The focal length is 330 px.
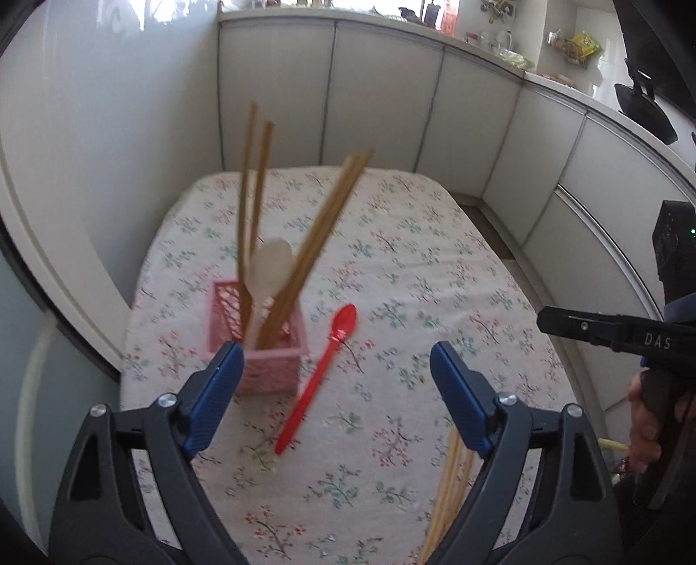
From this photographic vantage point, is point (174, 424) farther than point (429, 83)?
No

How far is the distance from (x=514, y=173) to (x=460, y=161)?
0.829 ft

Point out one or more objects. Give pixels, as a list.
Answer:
- dark blue sleeve cuff (681, 304)

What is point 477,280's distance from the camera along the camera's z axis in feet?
1.302

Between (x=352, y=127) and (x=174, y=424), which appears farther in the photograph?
(x=352, y=127)

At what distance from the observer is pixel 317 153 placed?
0.958 m

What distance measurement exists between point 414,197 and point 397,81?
0.560 m

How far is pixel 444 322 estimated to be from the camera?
0.332 meters

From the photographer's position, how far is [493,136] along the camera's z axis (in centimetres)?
91.3

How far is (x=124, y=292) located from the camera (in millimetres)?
380

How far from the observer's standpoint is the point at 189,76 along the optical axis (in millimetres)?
496

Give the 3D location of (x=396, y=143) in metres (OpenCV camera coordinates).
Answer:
(0.238, -0.508, 0.949)

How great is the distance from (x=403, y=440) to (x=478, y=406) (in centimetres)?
21.4

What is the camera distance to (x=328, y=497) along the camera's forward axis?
17.9cm

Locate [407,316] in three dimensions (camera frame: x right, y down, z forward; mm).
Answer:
(93, 56, 333)

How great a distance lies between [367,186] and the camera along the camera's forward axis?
55.1 centimetres

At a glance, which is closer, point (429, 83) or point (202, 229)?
point (202, 229)

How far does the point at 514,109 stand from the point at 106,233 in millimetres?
1411
